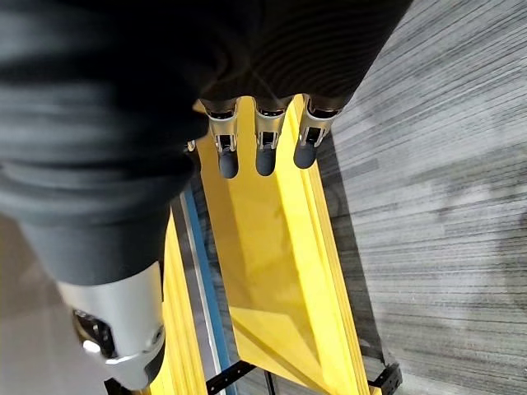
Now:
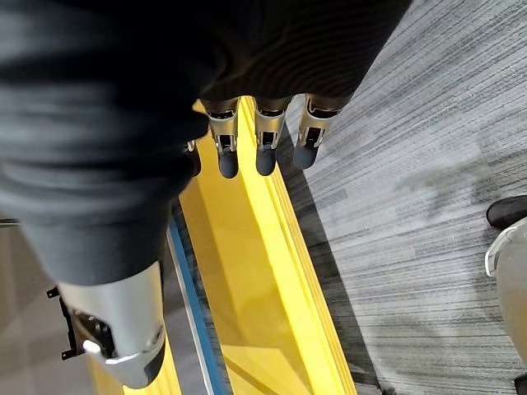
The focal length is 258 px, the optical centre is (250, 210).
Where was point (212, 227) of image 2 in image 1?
[228, 189]
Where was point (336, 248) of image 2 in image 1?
[358, 221]
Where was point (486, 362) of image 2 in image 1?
[502, 348]
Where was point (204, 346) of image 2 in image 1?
[211, 307]
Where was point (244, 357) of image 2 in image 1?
[251, 319]
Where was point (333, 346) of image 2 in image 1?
[346, 321]
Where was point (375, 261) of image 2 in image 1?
[399, 237]
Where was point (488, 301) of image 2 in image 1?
[515, 288]
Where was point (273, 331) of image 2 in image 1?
[284, 297]
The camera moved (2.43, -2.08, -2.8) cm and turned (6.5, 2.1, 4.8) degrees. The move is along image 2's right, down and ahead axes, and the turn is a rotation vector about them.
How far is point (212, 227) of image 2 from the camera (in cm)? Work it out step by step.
In image 1: (228, 189)
Lens distortion: small
Without the rotation = (228, 189) rotated by (-6.5, -2.1, -4.8) degrees = (218, 221)
Parallax in x = 218 - 212 = 6 px, too small to triangulate
Estimated depth ≈ 79.5 cm
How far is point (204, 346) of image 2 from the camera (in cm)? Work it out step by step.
In image 1: (211, 307)
Lens distortion: small
Without the rotation = (211, 307) rotated by (-6.5, -2.1, -4.8) degrees = (209, 346)
Parallax in x = 209 - 204 = 5 px, too small to triangulate
Estimated depth ≈ 120.5 cm
